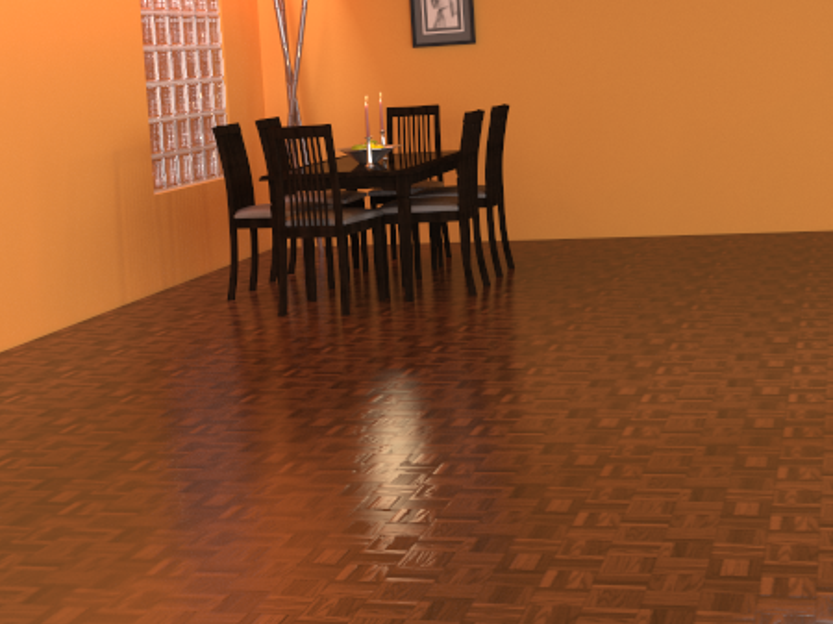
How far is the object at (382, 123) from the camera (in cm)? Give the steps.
Opposite edges: (380, 91), (388, 149)
True span ≈ 28.4 cm
Span in the image = √((388 - 380)² + (149 - 91)²) = 59 px
Focal length ≈ 1640 px
Depth = focal length × true span / span in the image = 1640 × 28.4 / 59 = 789.4 cm
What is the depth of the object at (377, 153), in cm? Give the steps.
Opposite edges: (338, 151), (397, 154)
True span ≈ 27.6 cm
Span in the image = √((397 - 338)² + (154 - 151)²) = 59 px
Depth = focal length × true span / span in the image = 1640 × 27.6 / 59 = 767.2 cm
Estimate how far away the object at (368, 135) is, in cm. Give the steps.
Opposite edges: (367, 95), (370, 166)
True span ≈ 31.9 cm
Span in the image = √((370 - 367)² + (166 - 95)²) = 71 px
Depth = focal length × true span / span in the image = 1640 × 31.9 / 71 = 736.8 cm
